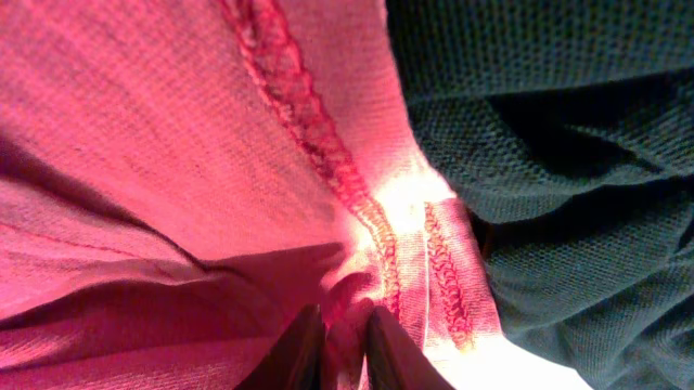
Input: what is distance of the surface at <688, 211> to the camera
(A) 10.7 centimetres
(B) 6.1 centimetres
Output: B
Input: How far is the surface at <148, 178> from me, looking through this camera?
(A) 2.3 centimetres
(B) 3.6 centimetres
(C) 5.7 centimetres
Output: C
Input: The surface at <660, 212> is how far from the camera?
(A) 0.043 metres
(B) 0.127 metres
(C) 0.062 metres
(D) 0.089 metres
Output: C
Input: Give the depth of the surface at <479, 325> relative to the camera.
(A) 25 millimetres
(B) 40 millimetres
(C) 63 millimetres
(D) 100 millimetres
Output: D
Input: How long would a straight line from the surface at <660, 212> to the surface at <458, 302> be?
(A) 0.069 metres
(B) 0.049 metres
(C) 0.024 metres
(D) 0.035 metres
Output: B
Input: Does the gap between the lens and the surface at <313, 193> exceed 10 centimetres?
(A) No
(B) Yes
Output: A
